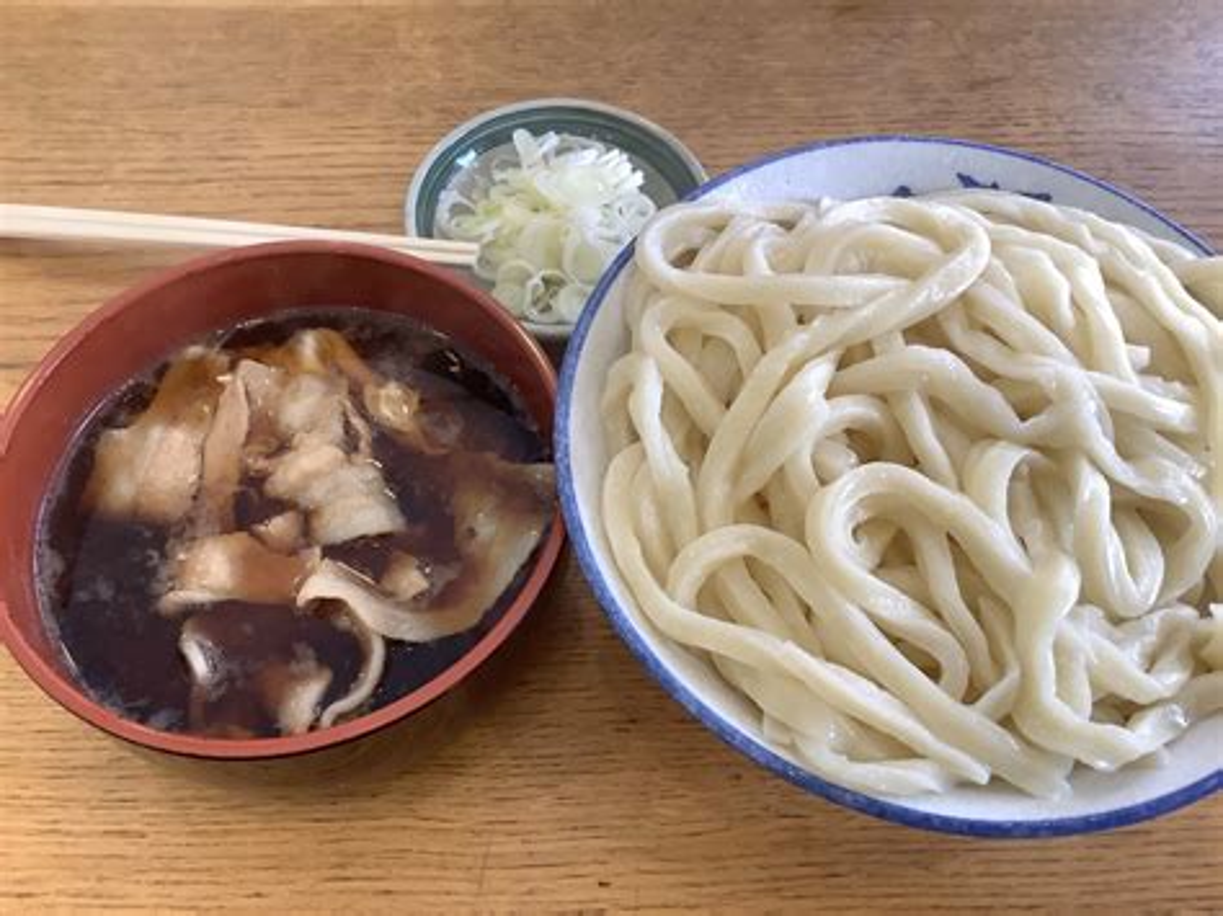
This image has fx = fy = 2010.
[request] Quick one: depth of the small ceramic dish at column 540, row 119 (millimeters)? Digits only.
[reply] 639
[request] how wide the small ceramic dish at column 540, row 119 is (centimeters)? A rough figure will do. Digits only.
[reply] 8
